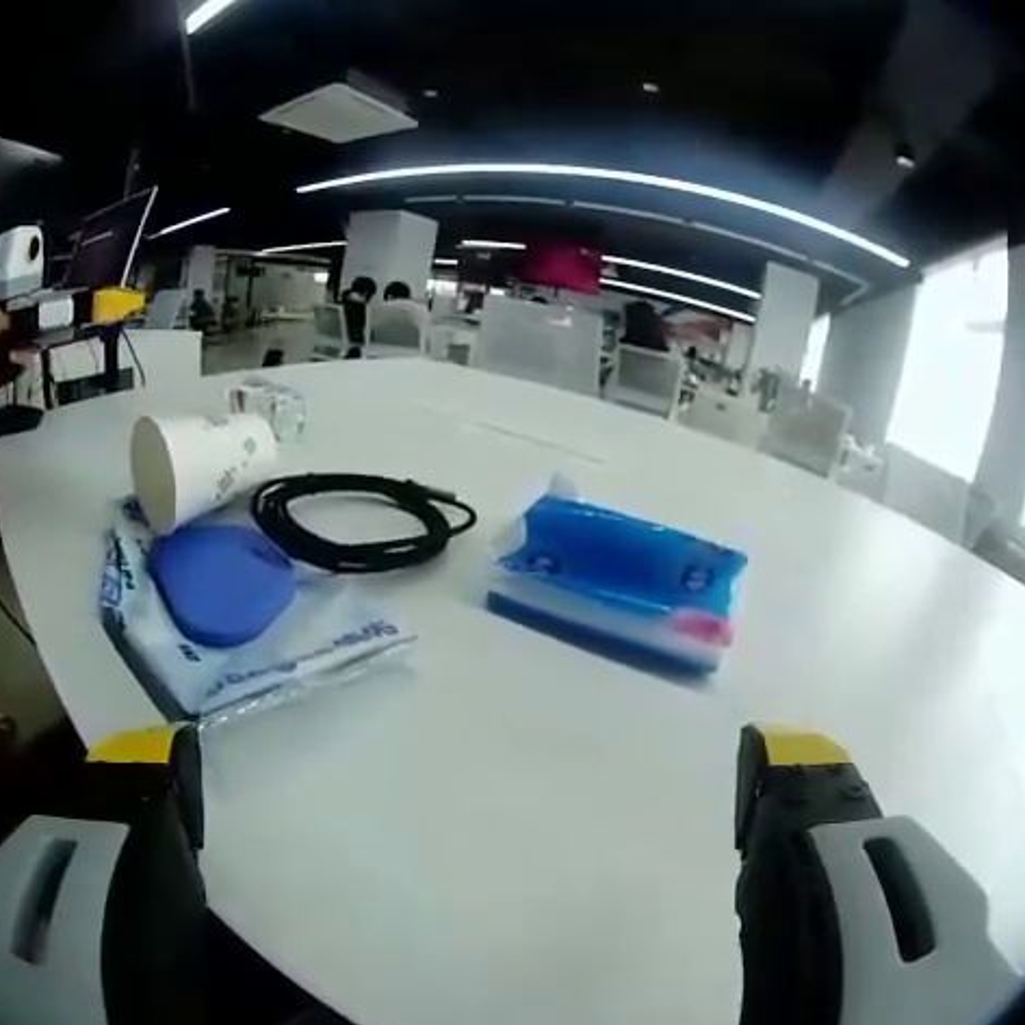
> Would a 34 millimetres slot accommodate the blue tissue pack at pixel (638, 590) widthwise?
no
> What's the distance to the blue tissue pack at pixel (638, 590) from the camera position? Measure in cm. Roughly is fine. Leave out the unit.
24
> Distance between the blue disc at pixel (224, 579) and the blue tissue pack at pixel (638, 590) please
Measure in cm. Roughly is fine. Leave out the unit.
22
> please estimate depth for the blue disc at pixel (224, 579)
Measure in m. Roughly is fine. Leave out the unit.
0.22
